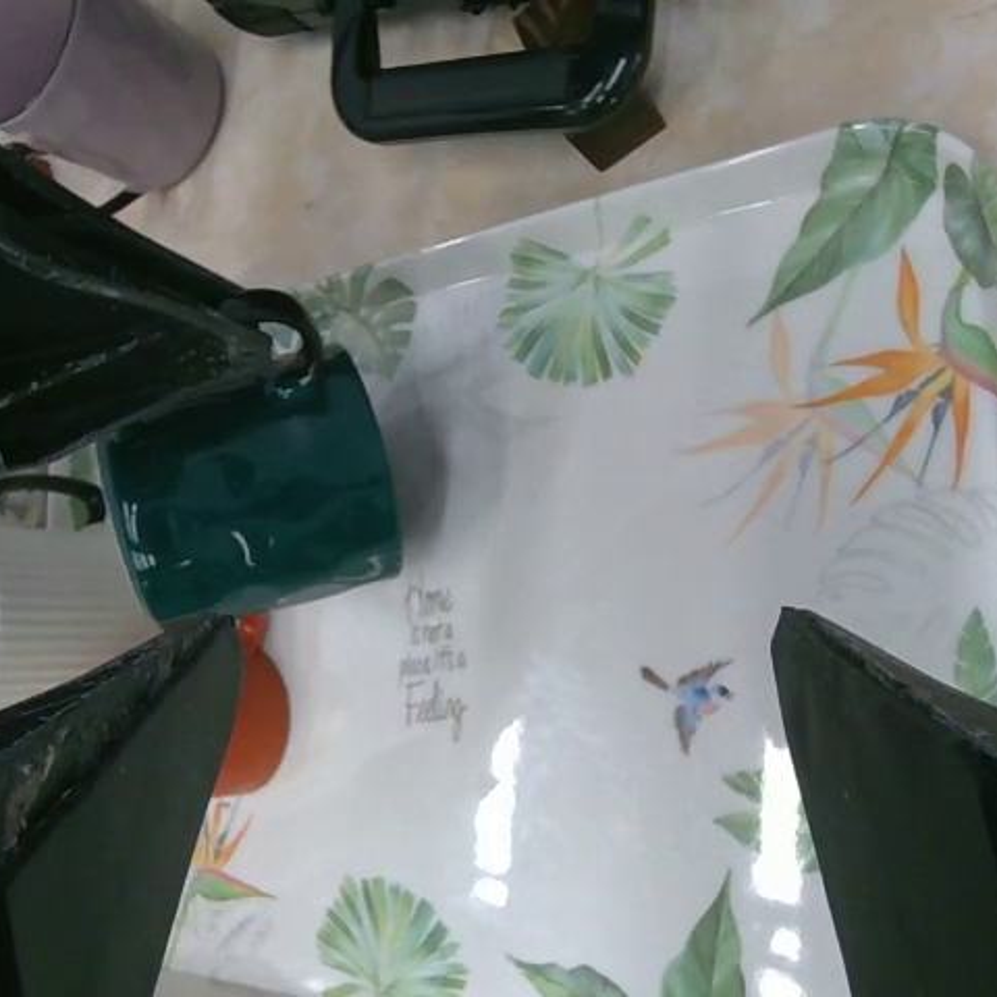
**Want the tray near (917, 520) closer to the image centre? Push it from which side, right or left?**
right

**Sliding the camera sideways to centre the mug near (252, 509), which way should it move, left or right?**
left

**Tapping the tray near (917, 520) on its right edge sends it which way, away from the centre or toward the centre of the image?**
toward the centre

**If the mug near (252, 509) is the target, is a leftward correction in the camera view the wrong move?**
no

